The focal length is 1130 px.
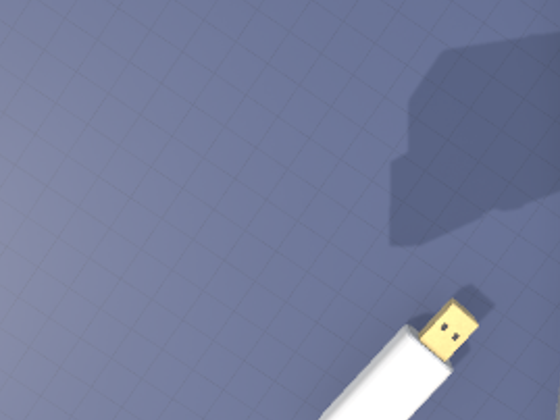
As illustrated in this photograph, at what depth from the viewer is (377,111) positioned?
0.264 metres

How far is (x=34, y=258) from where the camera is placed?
0.273 metres

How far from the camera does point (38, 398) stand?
0.920 feet

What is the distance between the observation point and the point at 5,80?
0.265 m

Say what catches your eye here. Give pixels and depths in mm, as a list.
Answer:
- plug (390, 389): 266 mm

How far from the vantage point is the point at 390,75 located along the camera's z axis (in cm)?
26.3

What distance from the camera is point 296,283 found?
0.273 meters
